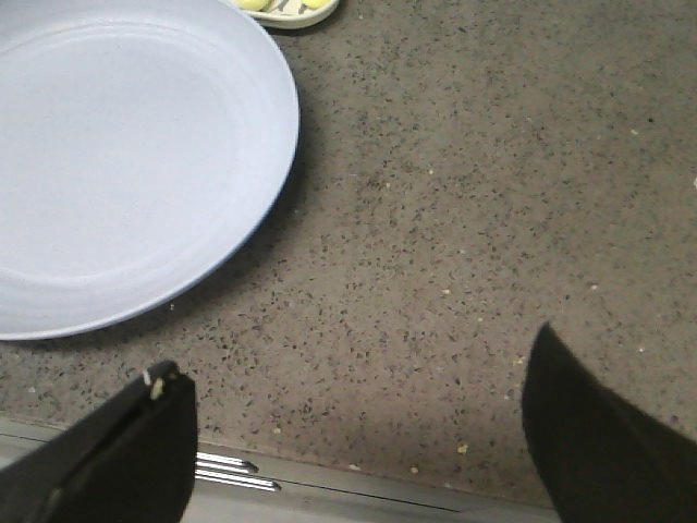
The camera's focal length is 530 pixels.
### If the end effector should aim straight at the plate at 148,111, what in-plane move is needed? Measure in mm.
118 millimetres left, then 36 millimetres up.

### Project the fingertip-to-plate at 148,111 vector onto the approach axis: how long is it? Measure in mm.
221 millimetres.

